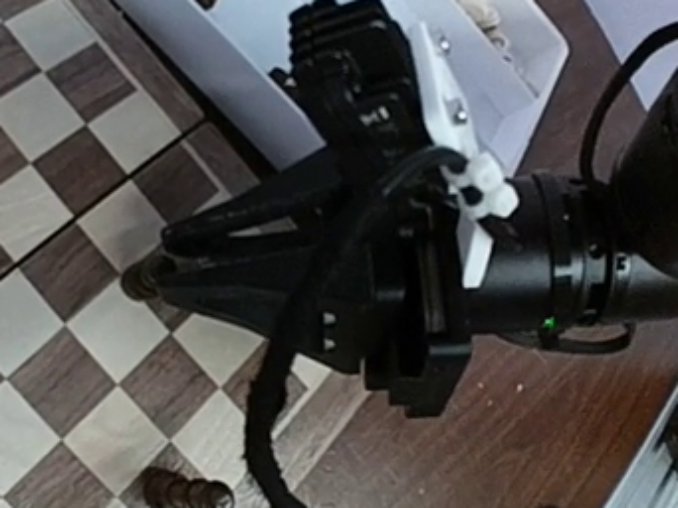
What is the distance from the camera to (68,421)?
0.223 metres

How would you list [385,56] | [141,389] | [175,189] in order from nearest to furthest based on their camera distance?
[385,56] → [141,389] → [175,189]

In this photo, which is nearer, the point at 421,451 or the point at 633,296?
the point at 633,296

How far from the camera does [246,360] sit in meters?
0.274

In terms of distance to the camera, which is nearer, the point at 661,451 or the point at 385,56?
the point at 385,56

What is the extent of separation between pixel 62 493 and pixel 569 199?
0.205 meters

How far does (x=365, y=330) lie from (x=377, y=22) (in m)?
0.106

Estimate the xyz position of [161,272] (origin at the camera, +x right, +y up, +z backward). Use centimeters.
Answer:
(-6.3, -0.7, -23.2)

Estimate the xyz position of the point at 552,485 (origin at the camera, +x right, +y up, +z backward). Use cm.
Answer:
(14.0, -14.9, -40.4)

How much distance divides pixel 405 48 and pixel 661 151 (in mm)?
80

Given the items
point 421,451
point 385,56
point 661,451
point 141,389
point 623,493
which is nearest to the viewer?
point 385,56

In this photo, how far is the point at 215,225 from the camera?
23.3 cm

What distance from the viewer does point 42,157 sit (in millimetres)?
243

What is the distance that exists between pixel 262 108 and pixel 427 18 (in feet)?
0.613

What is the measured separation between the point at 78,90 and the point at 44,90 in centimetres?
1.5

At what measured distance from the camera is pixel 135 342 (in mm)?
247

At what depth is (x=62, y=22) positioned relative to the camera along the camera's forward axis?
0.864 ft

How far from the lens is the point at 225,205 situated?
0.233 m

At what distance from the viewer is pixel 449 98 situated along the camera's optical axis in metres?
0.160

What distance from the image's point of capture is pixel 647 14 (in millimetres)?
663

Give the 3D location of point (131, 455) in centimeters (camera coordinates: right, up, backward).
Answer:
(-7.6, -7.6, -23.4)

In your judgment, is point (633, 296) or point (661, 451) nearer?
point (633, 296)

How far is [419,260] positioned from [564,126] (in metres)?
0.379
